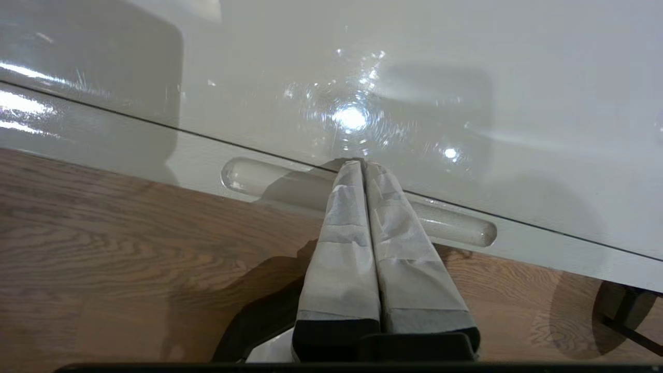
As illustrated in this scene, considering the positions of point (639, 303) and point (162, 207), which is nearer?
point (162, 207)

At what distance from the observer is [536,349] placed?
106.8 centimetres

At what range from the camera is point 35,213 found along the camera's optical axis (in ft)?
2.067

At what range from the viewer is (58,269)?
66.1 cm

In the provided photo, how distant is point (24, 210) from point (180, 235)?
0.901 feet

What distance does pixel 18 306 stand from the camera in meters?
0.657

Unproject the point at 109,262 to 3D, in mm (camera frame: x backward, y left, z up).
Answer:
(-682, 454, -146)

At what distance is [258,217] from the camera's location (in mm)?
743

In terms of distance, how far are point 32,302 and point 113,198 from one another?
26.2cm

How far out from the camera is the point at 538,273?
40.28 inches

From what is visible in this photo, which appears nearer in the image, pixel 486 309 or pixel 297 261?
pixel 297 261

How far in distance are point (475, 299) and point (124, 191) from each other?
923mm

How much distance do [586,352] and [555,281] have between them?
332 mm

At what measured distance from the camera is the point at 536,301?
1.040 meters

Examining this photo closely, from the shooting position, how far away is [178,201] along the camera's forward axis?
2.279 feet

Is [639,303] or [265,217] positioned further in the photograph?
[639,303]

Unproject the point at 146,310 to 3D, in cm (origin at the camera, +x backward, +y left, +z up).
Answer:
(-72.0, 40.0, -25.5)

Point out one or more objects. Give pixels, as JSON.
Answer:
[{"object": "handle notch", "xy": [307, 189]}]
